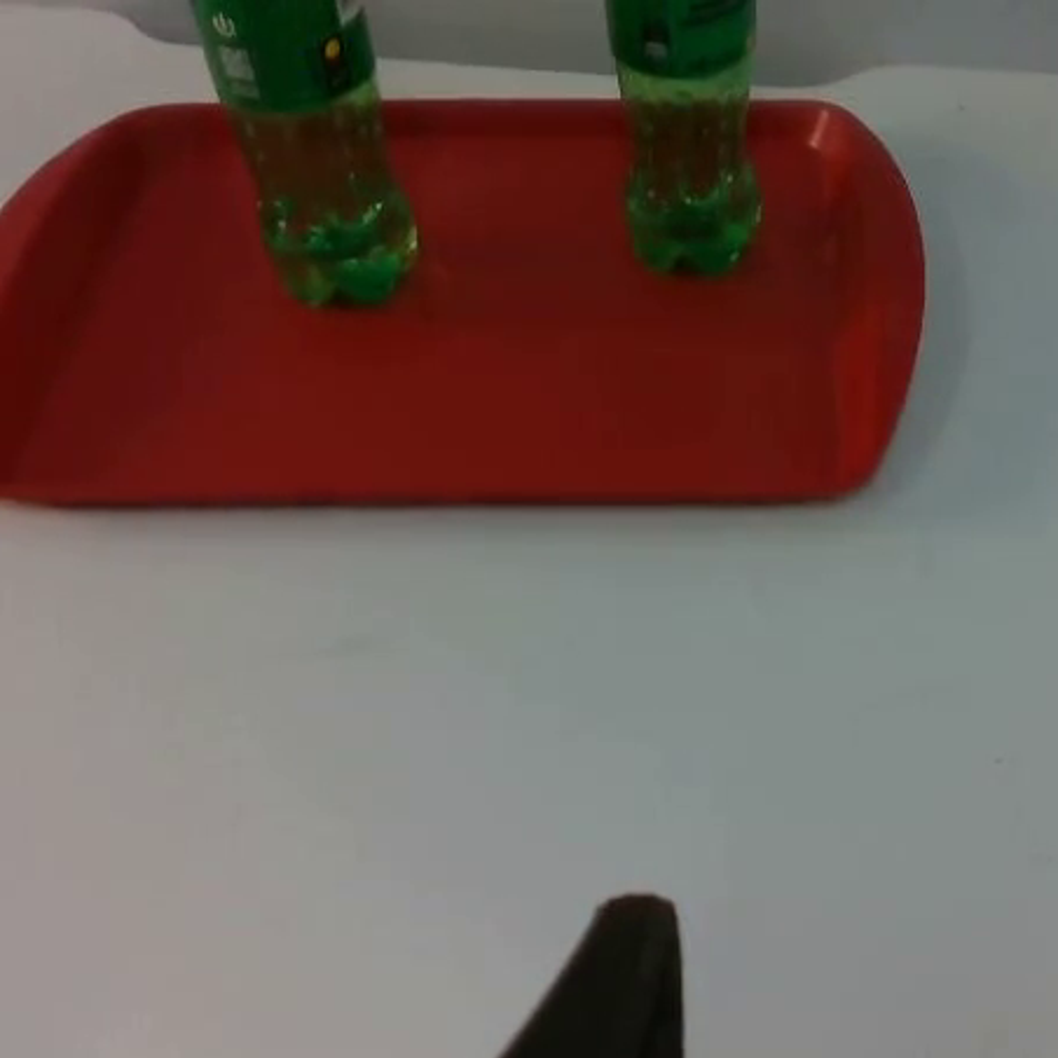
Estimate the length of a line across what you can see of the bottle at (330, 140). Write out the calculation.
Actual size: about 5.2 cm
Endpoints: (249, 161), (381, 128)
Apparent size = sqrt((381 - 249)^2 + (161 - 128)^2) = 136 px
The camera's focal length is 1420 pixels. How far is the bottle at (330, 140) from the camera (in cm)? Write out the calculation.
Distance = focal length * actual size / apparent size = 1420 * 5.2 / 136 = 54.3 cm
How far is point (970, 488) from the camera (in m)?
0.539
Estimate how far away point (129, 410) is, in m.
0.568
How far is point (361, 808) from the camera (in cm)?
44.9
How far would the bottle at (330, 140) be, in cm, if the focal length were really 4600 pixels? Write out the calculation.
Distance = focal length * actual size / apparent size = 4600 * 5.2 / 136 = 175.9 cm
